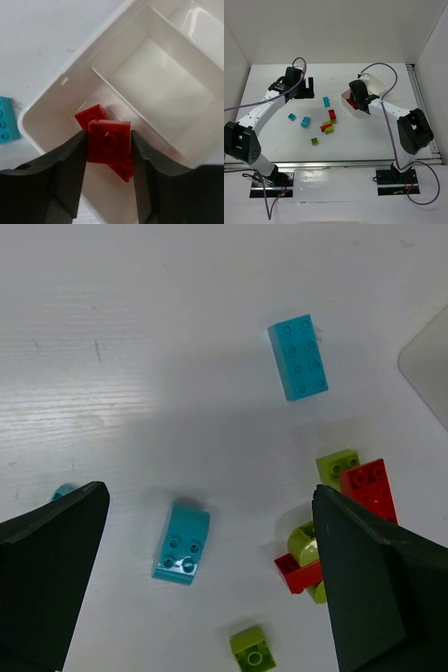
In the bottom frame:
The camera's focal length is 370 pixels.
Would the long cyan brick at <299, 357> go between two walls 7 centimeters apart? Yes.
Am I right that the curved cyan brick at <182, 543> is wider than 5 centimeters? No.
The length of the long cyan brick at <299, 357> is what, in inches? Somewhere around 2.5 inches.
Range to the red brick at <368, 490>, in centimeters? About 27.7 centimeters.
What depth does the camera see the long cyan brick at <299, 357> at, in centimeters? Looks like 29.3 centimeters.
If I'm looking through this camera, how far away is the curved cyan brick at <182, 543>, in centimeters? 28.1 centimeters or so.
